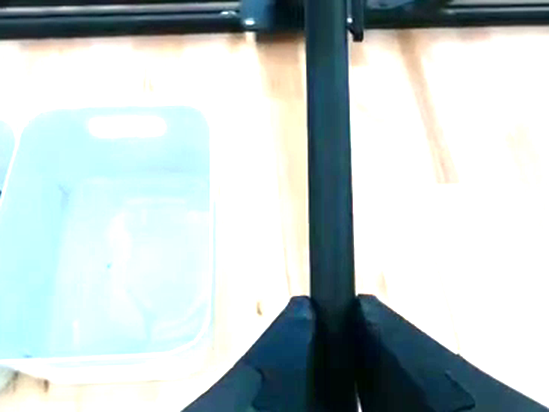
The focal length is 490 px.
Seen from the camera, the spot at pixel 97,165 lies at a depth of 16.5 in.
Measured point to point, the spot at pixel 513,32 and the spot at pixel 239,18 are 12.2 in apart.
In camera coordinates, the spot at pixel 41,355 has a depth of 13.6 in.
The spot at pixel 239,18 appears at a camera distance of 21.1 in.
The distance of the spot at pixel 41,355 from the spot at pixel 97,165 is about 6.3 in.
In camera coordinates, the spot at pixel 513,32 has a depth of 21.9 in.
